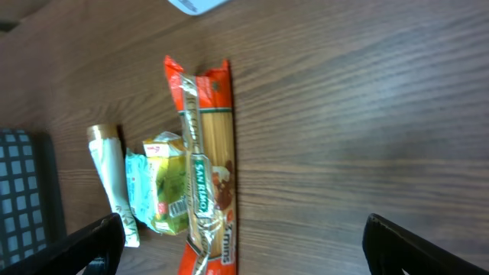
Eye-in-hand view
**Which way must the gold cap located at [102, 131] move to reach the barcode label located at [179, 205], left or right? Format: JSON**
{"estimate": "right"}

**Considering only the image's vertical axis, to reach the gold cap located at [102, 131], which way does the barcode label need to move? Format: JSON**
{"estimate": "up"}

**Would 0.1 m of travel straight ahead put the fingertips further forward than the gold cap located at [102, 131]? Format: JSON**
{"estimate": false}

